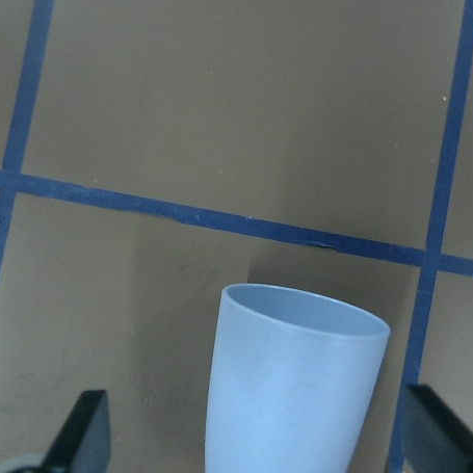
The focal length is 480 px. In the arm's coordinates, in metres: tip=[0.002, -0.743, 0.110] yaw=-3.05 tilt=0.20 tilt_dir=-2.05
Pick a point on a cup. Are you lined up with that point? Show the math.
Cup: pixel (298, 358)
Where the gripper would land: (233, 367)
Gap right in the picture ≈ 0.025 m
Gap up in the picture ≈ 0.006 m
Picture right, in the arm's axes = (cos(yaw), sin(yaw)) = (cos(-3.05), sin(-3.05)) = (-0.996, -0.091)
Picture up, in the arm's axes = (-sin(yaw), cos(yaw)) = (0.091, -0.996)
Move = gap right × picture right + gap up × picture up = 0.025 × (-0.996, -0.091) + 0.006 × (0.091, -0.996) = (-0.024, -0.008) m
Goal = tip + move = (0.002, -0.743) + (-0.024, -0.008) = (-0.022, -0.751) m
Length of the move = √((-0.024)² + (-0.008)²) = 0.025 m
Lined up (within 0.02 m)? 0.025 ≥ 0.02, so no
